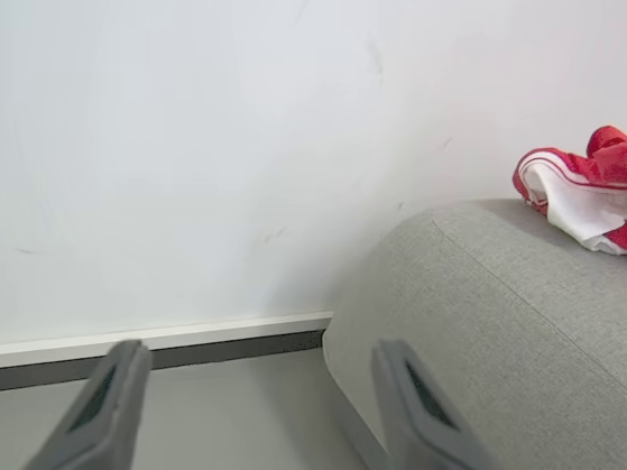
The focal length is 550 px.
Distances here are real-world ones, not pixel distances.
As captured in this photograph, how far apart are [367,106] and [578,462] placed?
1.392 ft

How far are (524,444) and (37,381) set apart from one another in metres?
0.54

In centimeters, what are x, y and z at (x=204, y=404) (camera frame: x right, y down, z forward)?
(-14.3, 22.4, 69.4)

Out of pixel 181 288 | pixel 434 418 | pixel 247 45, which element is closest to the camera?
pixel 434 418

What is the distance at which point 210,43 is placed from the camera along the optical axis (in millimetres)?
527

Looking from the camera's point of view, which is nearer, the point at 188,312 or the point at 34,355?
the point at 34,355

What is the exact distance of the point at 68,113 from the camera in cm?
49.0

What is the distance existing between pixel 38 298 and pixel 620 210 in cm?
60.1

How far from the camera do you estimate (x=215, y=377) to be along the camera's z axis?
74.6cm

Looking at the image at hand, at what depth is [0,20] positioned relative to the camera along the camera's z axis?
1.398 feet

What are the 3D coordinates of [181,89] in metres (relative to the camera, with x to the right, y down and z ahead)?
(-0.127, -0.139, 0.534)

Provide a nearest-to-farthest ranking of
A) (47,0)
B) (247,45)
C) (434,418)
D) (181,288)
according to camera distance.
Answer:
(434,418), (47,0), (247,45), (181,288)

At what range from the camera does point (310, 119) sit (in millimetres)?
631

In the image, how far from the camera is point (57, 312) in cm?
59.2

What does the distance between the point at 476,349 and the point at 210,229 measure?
0.32 m

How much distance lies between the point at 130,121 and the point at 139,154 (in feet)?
0.12

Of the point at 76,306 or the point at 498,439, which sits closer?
the point at 498,439

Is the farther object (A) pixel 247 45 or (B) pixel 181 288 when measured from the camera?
(B) pixel 181 288

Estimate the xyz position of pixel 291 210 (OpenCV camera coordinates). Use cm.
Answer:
(-2.8, -2.9, 68.7)

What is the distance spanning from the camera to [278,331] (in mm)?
792

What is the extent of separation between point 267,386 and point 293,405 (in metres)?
0.05

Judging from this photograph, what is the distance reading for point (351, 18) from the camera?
59.1 centimetres

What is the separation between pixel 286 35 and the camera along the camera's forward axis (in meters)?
0.56
